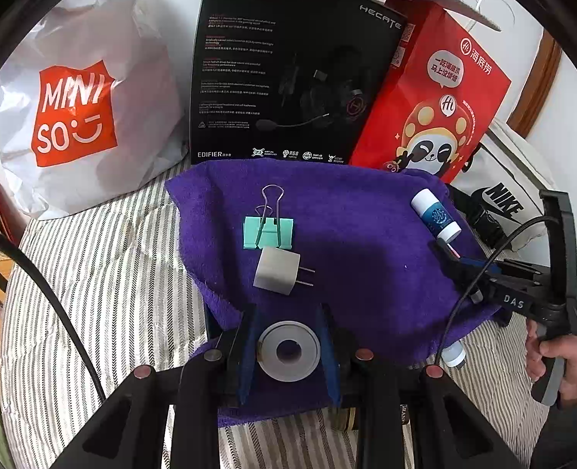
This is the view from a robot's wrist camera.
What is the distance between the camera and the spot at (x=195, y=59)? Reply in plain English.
162 mm, roughly.

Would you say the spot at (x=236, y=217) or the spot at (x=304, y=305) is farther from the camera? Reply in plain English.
The spot at (x=236, y=217) is the farther one.

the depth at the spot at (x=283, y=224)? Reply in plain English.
198 mm, roughly.

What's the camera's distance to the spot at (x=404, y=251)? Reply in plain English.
240 mm or so.

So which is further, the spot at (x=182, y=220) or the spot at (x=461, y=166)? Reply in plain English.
Looks like the spot at (x=461, y=166).

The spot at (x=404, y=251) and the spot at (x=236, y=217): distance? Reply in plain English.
Around 182 mm.

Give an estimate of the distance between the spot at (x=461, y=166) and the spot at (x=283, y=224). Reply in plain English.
That's roughly 371 mm.

